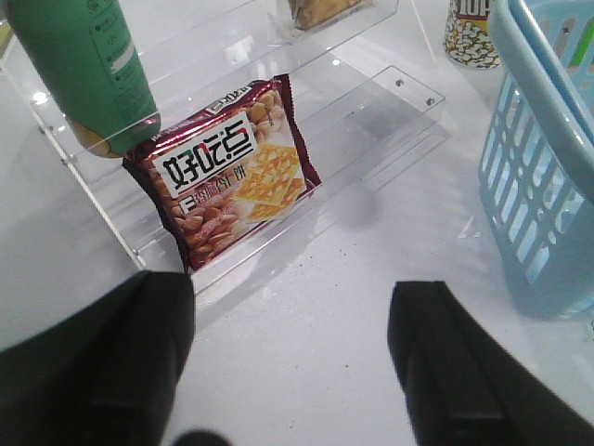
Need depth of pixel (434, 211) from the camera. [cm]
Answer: ~43.4 centimeters.
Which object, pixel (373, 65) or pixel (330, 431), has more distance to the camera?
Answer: Pixel (373, 65).
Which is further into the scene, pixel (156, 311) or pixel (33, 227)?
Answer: Pixel (33, 227).
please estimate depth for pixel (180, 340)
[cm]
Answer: ~10.1 centimeters.
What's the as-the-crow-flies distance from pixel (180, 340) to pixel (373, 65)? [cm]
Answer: ~52.5 centimeters.
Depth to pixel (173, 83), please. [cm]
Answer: ~55.9 centimeters.
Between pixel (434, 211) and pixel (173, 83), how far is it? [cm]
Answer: ~34.5 centimeters.
